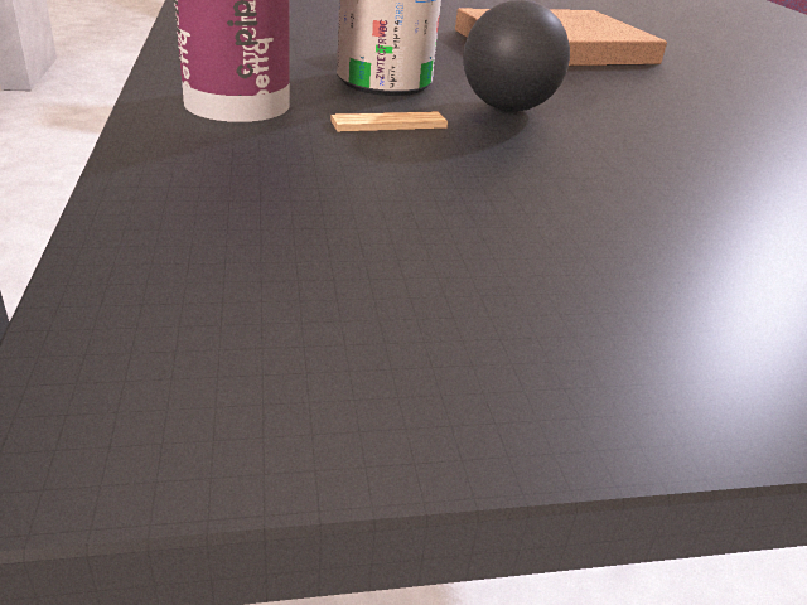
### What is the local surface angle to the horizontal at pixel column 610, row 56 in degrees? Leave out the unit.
90

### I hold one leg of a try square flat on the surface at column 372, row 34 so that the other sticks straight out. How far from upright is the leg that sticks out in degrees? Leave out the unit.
90

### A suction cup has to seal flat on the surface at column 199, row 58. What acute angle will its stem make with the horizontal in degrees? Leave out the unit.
0

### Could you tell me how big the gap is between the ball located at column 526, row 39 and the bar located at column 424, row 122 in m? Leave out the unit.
0.030

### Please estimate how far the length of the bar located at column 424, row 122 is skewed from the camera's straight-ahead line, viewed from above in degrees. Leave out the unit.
69

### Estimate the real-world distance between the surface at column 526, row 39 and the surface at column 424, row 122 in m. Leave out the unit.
0.076

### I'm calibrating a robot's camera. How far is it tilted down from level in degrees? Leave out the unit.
34

